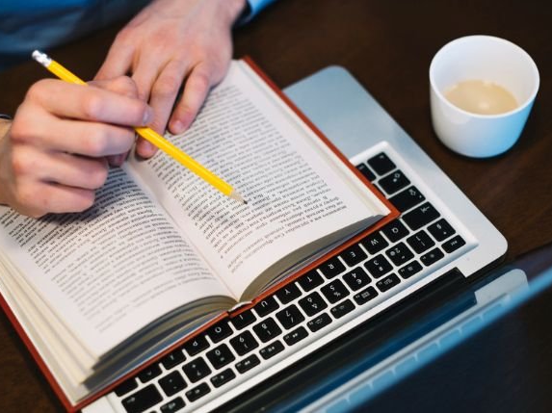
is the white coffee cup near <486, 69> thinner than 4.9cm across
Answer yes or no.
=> No
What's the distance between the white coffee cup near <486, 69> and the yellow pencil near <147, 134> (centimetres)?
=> Roughly 26.7cm
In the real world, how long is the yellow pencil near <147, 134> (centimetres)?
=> Roughly 18.2cm
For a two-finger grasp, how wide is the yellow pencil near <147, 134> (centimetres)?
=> Roughly 0.7cm
